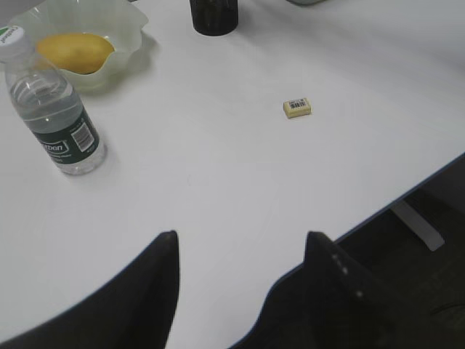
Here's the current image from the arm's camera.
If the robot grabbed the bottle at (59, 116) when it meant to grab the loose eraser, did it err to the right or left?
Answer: left
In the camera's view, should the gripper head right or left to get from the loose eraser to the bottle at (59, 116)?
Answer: left
